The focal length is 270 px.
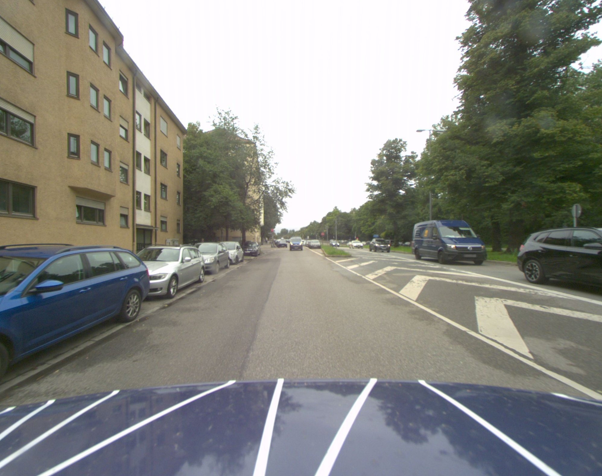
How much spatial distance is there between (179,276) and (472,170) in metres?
19.0

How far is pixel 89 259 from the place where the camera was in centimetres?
441

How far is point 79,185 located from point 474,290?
53.0ft

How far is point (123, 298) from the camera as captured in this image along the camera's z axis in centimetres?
480

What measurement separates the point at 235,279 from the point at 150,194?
43.4 ft

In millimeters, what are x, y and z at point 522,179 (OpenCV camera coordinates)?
(13428, -3560, 17875)

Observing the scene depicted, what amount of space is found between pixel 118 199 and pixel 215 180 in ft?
35.4

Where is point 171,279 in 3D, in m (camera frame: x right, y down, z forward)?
(-3.56, 1.15, 7.25)

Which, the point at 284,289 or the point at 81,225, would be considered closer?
the point at 284,289

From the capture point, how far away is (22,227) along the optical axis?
9367mm

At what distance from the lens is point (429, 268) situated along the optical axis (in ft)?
47.8

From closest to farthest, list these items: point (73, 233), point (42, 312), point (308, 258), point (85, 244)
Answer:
1. point (42, 312)
2. point (73, 233)
3. point (85, 244)
4. point (308, 258)

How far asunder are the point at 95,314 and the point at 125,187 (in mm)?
15261

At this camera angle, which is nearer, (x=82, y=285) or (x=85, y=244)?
(x=82, y=285)

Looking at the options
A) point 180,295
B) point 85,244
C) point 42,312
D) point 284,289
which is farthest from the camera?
point 85,244

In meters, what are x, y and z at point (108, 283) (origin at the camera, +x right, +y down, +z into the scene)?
(-3.33, 0.78, 4.48)

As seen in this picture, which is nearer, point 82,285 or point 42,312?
point 42,312

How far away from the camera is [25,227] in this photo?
9496 millimetres

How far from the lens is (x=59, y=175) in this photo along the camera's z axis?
1113 cm

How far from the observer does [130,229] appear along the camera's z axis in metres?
17.0

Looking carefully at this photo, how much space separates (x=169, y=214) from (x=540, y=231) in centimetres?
6670

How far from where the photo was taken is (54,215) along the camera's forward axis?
10.8 meters

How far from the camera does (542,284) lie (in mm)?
9357
